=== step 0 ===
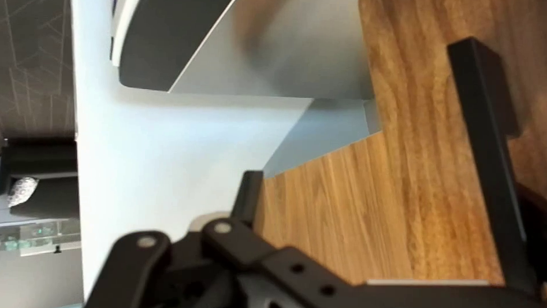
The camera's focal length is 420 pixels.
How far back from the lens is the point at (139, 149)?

771mm

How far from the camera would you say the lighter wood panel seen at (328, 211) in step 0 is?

624mm

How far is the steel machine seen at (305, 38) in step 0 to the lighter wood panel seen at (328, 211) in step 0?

254mm

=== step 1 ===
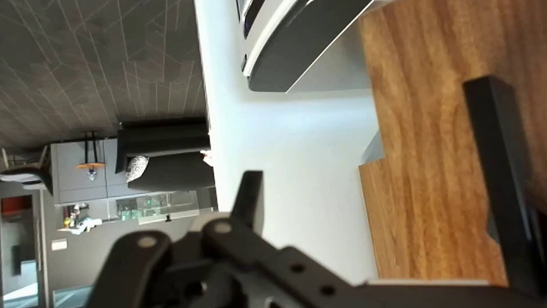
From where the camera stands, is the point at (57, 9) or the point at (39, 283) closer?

the point at (57, 9)

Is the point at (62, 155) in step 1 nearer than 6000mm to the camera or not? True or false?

true

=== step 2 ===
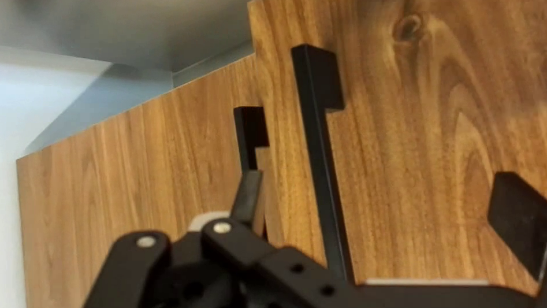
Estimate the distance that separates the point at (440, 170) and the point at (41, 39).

611mm

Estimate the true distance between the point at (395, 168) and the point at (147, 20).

488mm

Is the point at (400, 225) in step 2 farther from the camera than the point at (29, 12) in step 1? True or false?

false

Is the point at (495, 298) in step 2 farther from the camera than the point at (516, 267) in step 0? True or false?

false

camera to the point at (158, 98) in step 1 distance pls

4085mm

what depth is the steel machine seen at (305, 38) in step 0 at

598mm

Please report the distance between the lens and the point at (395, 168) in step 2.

280mm

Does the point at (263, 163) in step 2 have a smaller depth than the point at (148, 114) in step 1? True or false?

true

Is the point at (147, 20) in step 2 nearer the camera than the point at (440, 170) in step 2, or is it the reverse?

the point at (440, 170) in step 2

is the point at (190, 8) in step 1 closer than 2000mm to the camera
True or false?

false

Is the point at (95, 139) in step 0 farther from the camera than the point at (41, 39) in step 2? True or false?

true

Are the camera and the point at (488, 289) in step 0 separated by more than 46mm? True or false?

true

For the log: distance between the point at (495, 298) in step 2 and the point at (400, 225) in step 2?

192mm

